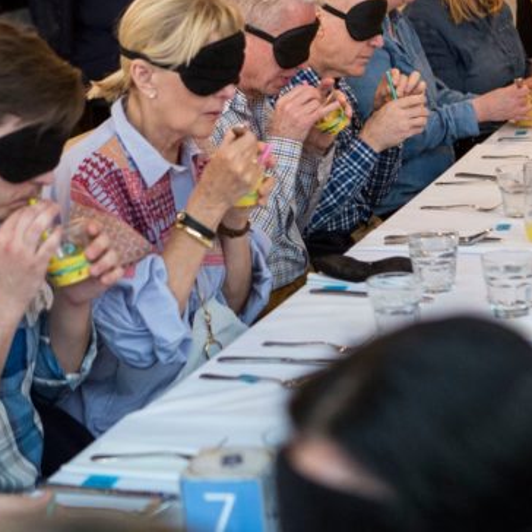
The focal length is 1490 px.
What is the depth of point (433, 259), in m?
2.832
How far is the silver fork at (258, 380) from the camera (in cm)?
245.9
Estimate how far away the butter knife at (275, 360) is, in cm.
254.1
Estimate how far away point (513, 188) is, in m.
3.408
